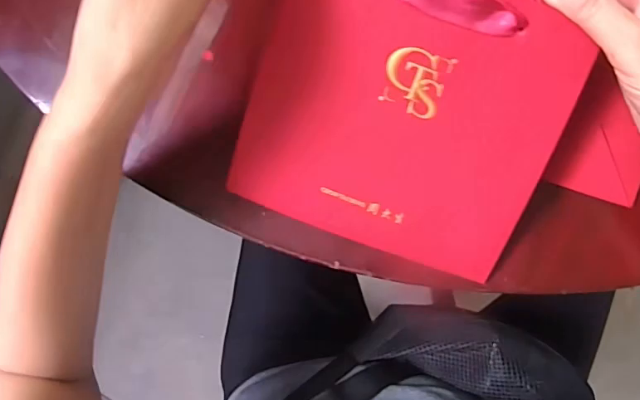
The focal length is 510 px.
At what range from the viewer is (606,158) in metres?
0.24

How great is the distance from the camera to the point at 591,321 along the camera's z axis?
1.815 feet

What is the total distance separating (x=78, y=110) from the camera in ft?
0.57

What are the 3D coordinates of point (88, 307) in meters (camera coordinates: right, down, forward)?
(-0.130, 0.064, 0.263)

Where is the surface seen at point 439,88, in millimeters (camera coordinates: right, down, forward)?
(52, -48, 214)

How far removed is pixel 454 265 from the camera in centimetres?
25.1

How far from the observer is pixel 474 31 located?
0.644 feet

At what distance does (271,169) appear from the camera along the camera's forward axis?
25.0 cm

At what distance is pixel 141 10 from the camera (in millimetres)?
155

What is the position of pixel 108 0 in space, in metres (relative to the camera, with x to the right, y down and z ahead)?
(-0.075, -0.063, 0.155)

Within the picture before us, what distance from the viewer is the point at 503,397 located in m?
0.38

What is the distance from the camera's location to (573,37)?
0.19 meters
